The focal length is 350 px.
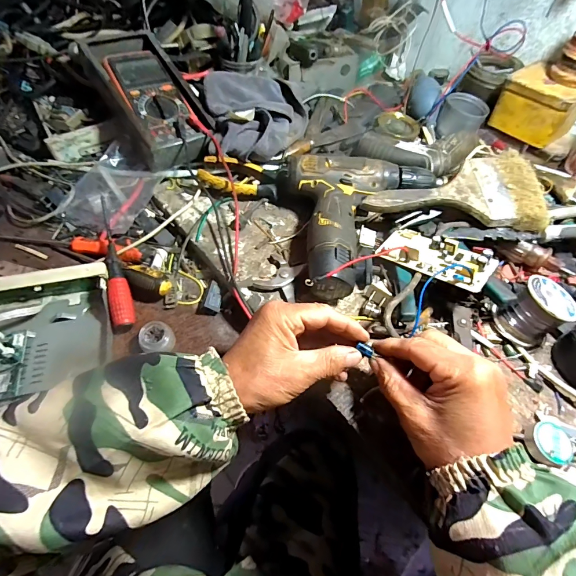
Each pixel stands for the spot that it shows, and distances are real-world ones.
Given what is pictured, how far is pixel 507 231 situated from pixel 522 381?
0.167m

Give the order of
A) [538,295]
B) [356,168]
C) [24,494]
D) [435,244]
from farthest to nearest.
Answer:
[356,168]
[435,244]
[538,295]
[24,494]

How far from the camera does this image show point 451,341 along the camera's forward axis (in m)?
0.280

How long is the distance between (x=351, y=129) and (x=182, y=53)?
1.075 feet

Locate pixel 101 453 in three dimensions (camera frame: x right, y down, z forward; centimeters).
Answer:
(-12.6, 11.2, 23.9)

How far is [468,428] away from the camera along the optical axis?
0.770ft

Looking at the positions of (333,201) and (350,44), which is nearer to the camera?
(333,201)

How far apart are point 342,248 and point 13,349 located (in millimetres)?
353

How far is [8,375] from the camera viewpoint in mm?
353

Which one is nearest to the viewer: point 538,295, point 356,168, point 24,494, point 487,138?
point 24,494

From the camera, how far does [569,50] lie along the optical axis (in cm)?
48.0

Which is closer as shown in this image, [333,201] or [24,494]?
[24,494]

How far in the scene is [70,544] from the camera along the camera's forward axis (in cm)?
23.5

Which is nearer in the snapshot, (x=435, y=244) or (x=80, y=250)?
(x=435, y=244)

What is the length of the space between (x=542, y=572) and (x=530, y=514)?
2.6cm

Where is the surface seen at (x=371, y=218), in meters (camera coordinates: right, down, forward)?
(0.109, -0.091, 0.466)

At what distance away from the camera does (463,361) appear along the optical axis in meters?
0.246

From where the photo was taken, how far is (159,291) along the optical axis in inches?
15.69

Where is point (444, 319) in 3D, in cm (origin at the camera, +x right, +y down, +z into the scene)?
(16.7, 3.3, 37.9)

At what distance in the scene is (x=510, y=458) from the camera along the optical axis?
23.0 centimetres

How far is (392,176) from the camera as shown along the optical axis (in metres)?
0.439

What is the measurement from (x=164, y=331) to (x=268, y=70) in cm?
44.9

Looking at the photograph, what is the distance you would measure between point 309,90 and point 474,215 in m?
0.371
